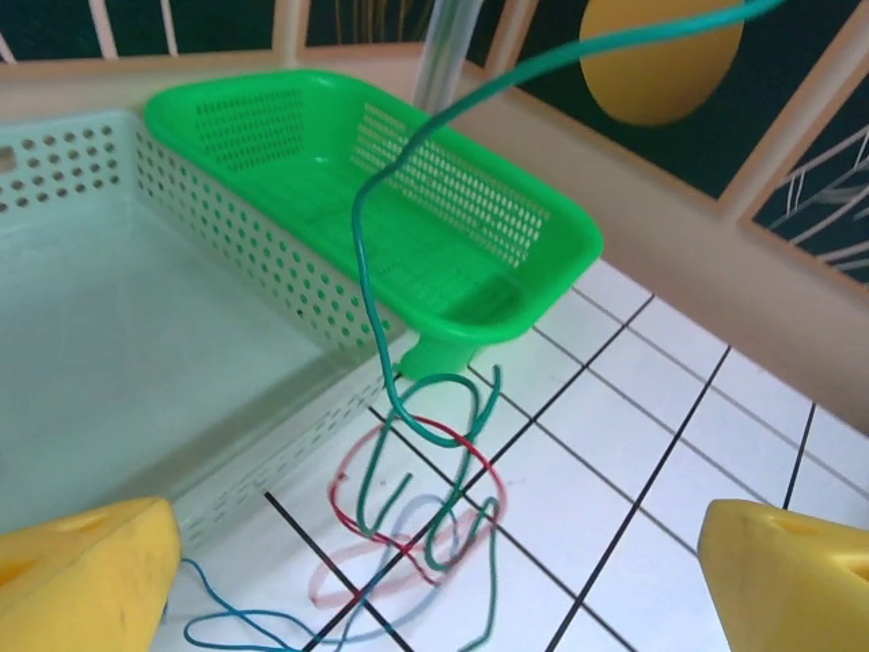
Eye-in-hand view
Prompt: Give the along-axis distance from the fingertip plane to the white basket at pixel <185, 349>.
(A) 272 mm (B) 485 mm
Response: (A) 272 mm

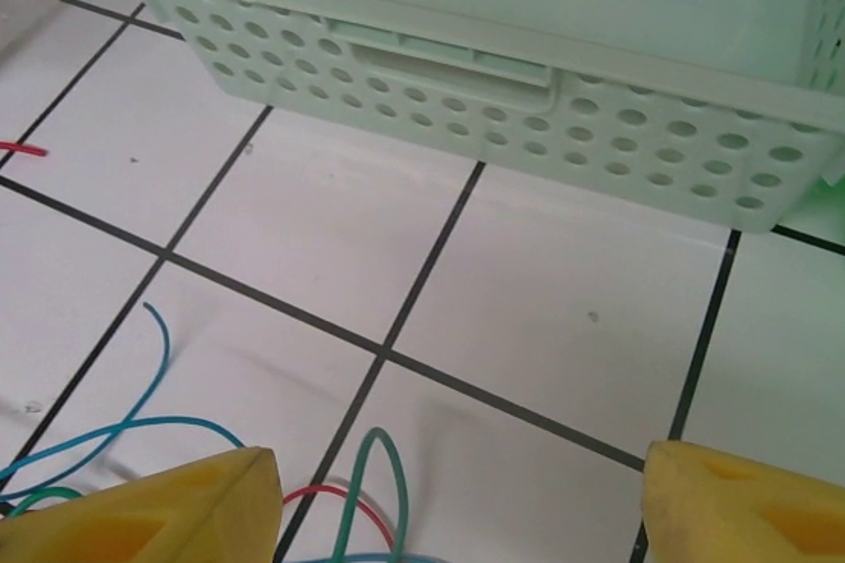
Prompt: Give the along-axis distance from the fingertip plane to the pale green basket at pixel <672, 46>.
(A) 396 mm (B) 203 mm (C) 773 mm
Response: (B) 203 mm

